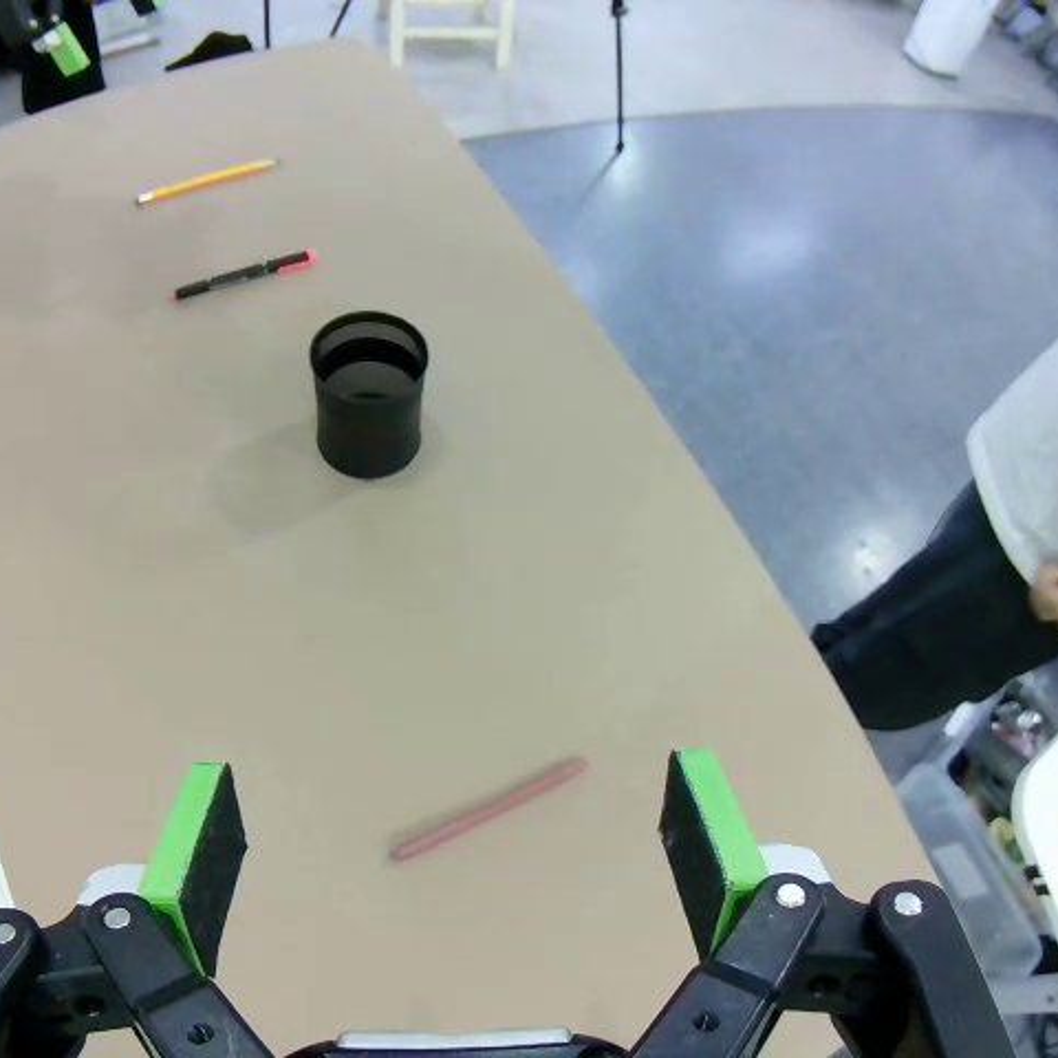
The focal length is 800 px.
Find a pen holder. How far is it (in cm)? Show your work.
Pixel: (366, 353)
Edge pixels: (369, 311), (369, 477)
Span in pixels = 477 - 311 = 166 px
Actual span ≈ 12.3 cm
Depth = focal length · actual span / span in pixels = 800 · 12.3 / 166 = 59.3 cm
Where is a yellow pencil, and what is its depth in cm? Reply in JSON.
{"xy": [254, 166], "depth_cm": 76.0}
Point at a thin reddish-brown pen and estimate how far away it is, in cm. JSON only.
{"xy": [574, 765], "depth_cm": 51.5}
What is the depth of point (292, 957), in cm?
45.0
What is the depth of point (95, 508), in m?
0.576
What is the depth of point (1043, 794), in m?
0.523
